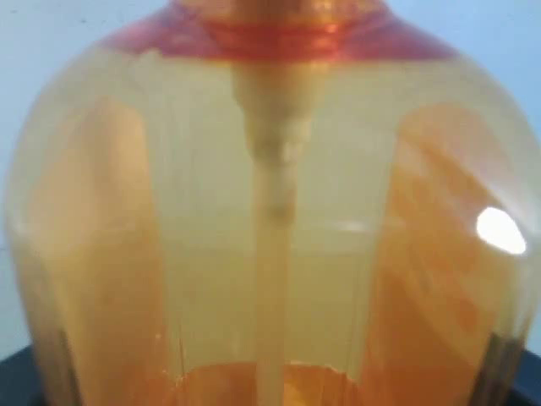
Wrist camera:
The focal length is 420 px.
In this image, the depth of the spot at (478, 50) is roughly 15.3 in.
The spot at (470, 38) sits 15.2 in from the camera.
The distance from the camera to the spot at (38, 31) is 16.5 in.
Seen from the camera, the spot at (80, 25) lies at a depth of 16.3 in.
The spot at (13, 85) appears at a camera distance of 16.9 in.
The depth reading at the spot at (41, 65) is 16.7 in.
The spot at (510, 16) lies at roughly 14.9 in from the camera.
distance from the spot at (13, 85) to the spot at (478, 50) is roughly 18.0 in
